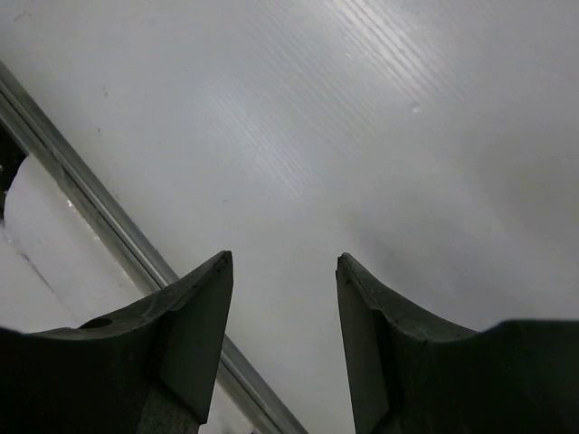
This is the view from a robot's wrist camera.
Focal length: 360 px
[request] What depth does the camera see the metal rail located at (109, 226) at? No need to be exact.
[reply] About 0.40 m from the camera.
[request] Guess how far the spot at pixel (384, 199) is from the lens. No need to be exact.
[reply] The camera is 0.26 m from the spot at pixel (384, 199).
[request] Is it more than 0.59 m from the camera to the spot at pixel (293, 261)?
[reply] no
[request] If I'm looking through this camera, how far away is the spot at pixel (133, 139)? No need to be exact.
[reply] Somewhere near 0.35 m.
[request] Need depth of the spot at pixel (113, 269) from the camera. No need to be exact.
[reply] Its depth is about 0.40 m.
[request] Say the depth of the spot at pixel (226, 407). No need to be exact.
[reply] The depth is 0.39 m.
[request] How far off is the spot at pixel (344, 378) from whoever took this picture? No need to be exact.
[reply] 0.32 m.
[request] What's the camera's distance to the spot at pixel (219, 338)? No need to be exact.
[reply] Roughly 0.13 m.
